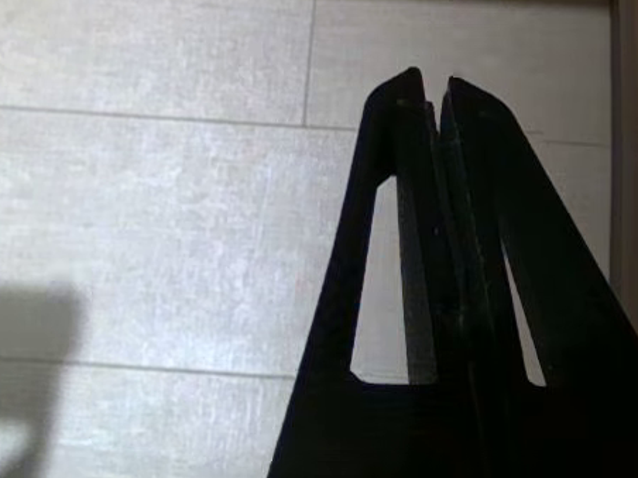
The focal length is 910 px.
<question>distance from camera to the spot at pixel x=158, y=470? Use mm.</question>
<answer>680 millimetres</answer>
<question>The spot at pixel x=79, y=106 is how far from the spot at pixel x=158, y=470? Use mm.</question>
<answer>288 millimetres</answer>
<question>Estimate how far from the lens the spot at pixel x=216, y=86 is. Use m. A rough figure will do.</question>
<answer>0.74 metres</answer>
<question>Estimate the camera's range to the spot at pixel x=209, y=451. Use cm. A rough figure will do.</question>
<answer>68 centimetres</answer>
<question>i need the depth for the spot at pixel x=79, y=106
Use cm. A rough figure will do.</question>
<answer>74 centimetres</answer>
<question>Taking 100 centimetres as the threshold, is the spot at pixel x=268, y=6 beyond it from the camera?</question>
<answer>no</answer>
